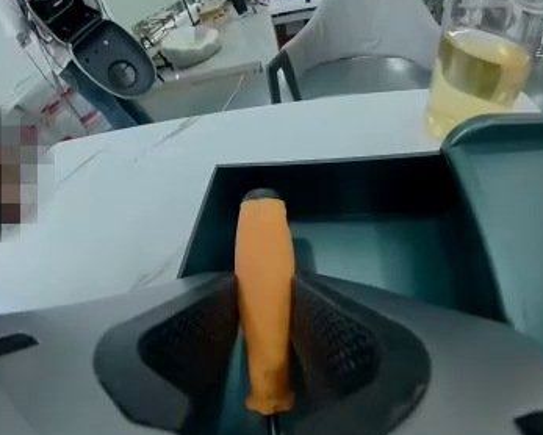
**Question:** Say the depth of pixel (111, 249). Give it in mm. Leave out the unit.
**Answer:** 189

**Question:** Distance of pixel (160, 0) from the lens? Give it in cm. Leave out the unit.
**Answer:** 286.4

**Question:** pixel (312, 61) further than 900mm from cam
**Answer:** No

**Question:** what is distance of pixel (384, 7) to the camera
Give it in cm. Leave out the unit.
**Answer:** 47.1

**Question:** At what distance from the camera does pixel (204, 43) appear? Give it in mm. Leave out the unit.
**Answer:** 2618

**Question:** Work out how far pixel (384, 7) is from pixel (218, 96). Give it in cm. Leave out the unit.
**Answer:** 144.7

